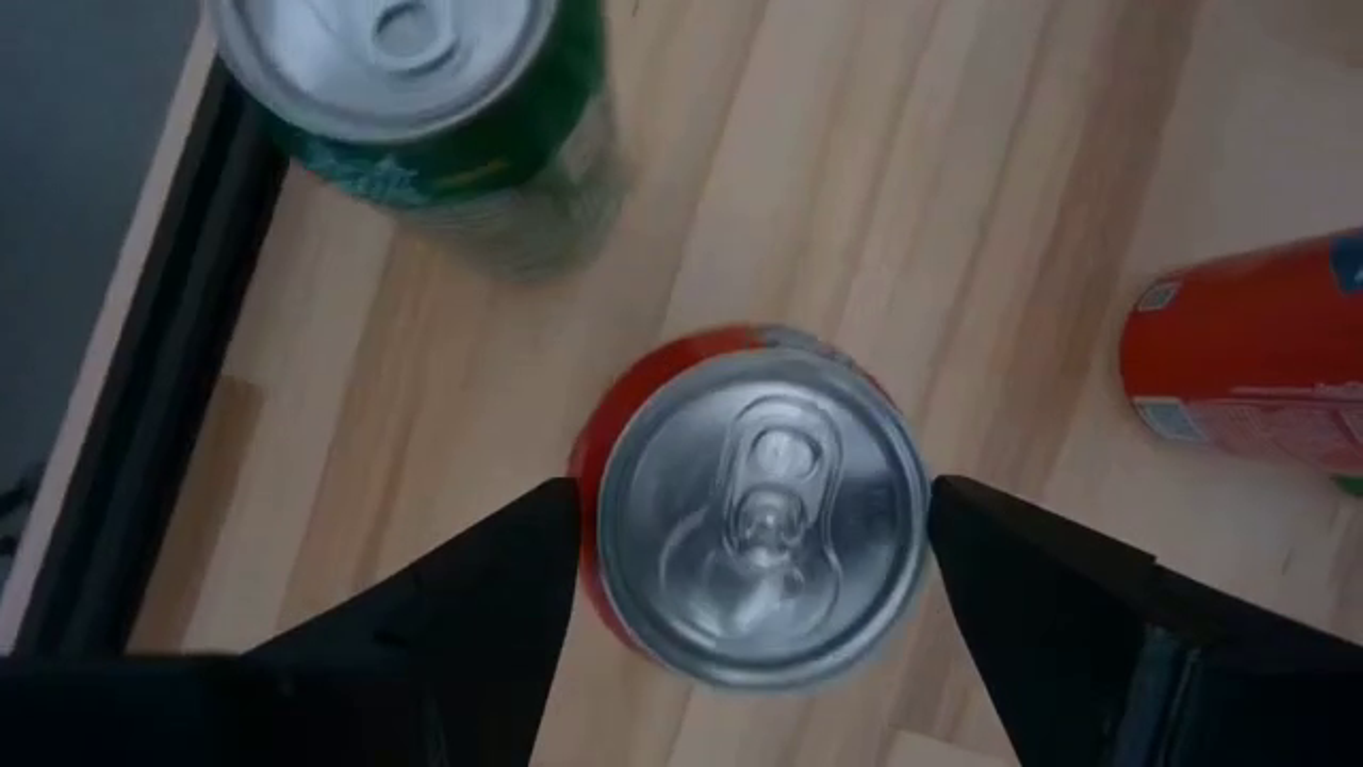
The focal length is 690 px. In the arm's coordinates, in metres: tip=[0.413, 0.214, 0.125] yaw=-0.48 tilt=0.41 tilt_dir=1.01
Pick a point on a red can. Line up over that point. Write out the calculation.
Red can: pixel (759, 638)
Spot straight below the gripper: (749, 511)
Error right in the image ≈ 0.002 m
Error up in the image ≈ -0.018 m
Image right, in the arm's axes = (cos(yaw), sin(yaw)) = (cos(-0.48), sin(-0.48)) = (0.887, -0.462)
Image up, in the arm's axes = (-sin(yaw), cos(yaw)) = (0.462, 0.887)
Move = error right · image right + error up · image up = 0.002 · (0.887, -0.462) + (-0.018) · (0.462, 0.887) = (-0.007, -0.017) m
Goal = tip + move = (0.413, 0.214) + (-0.007, -0.017) = (0.406, 0.197) m
Length of the move = √((-0.007)² + (-0.017)²) = 0.018 m
Lined up already (within 0.02 m)? 0.018 < 0.02, so yes
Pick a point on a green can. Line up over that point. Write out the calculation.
Green can: pixel (427, 86)
Spot straight below the gripper: (749, 511)
Error right in the image ≈ -0.049 m
Error up in the image ≈ 0.064 m
Image right, in the arm's axes = (cos(yaw), sin(yaw)) = (cos(-0.48), sin(-0.48)) = (0.887, -0.462)
Image up, in the arm's axes = (-sin(yaw), cos(yaw)) = (0.462, 0.887)
Move = error right · image right + error up · image up = -0.049 · (0.887, -0.462) + 0.064 · (0.462, 0.887) = (-0.014, 0.079) m
Goal = tip + move = (0.413, 0.214) + (-0.014, 0.079) = (0.399, 0.293) m
Length of the move = √((-0.014)² + 0.079²) = 0.080 m
Lined up already (within 0.02 m)? 0.080 ≥ 0.02, so no
